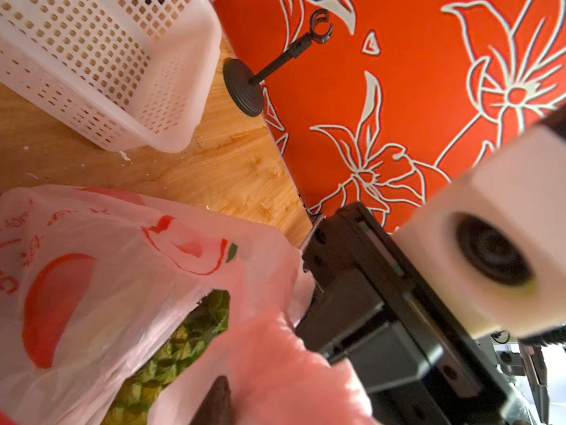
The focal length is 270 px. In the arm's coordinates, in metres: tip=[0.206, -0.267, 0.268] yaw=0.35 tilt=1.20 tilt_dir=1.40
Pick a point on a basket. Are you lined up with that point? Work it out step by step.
Basket: pixel (111, 63)
Where the gripper would land if lowered vertically: (44, 387)
Gap right in the picture ~ -0.044 m, after correcting for the viewing angle (in raw pixels, the point is right of the landing spot)
Gap up in the picture ~ 0.347 m
Picture right, in the arm's axes = (cos(yaw), sin(yaw)) = (cos(0.35), sin(0.35)) = (0.939, 0.343)
Picture up, in the arm's axes = (-sin(yaw), cos(yaw)) = (-0.343, 0.939)
Move = gap right * picture right + gap up * picture up = -0.044 * (0.939, 0.343) + 0.347 * (-0.343, 0.939) = (-0.160, 0.311) m
Goal = tip + move = (0.206, -0.267) + (-0.160, 0.311) = (0.046, 0.044) m
Distance to move = sqrt((-0.160)**2 + 0.311**2) = 0.350 m
Lined up (within 0.02 m)? 0.350 >= 0.02, so no
